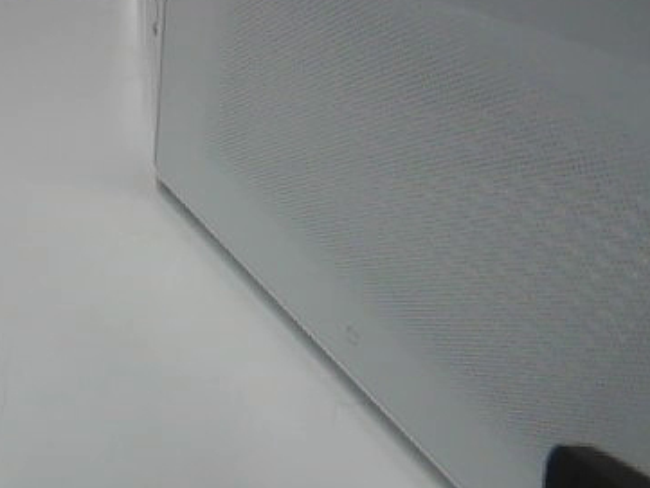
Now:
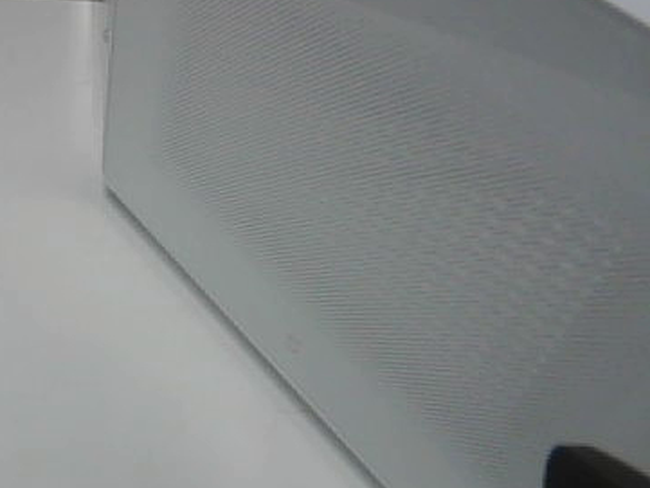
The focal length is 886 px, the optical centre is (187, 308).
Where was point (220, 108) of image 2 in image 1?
[275, 101]
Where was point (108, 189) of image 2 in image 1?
[161, 183]
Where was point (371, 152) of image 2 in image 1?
[433, 142]
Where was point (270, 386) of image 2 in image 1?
[329, 379]
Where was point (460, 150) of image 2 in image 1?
[526, 139]
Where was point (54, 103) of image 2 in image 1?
[105, 99]
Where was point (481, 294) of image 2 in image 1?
[549, 285]
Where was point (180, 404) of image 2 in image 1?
[239, 398]
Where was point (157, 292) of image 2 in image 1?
[212, 286]
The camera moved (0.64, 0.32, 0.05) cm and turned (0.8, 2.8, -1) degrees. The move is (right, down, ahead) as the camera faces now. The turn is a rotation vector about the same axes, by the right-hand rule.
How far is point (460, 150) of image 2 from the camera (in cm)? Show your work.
In image 1: (526, 139)
Lens distortion: small
Without the rotation = (526, 139) rotated by (-0.8, -2.8, 1) degrees = (479, 160)
Parallax in x = 479 − 460 = 19 px
Pixels from centre = 479 − 187 = 292 px
Depth = (focal length × move right − pixels from centre × move ahead) ÷ parallax = (886 × 0.64 − 292 × 0.05) ÷ 19 = (567.04 − 14.6) ÷ 19 = 552.44 ÷ 19 = 29.1 cm
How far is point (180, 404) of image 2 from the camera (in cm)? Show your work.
In image 1: (239, 398)
Lens distortion: small
Without the rotation = (239, 398) rotated by (-0.8, -2.8, 1) degrees = (194, 411)
Parallax in x = 194 − 180 = 14 px
Pixels from centre = 194 − 187 = 7 px
Depth = (focal length × move right − pixels from centre × move ahead) ÷ parallax = (886 × 0.64 − 7 × 0.05) ÷ 14 = (567.04 − 0.35) ÷ 14 = 566.69 ÷ 14 = 40.5 cm
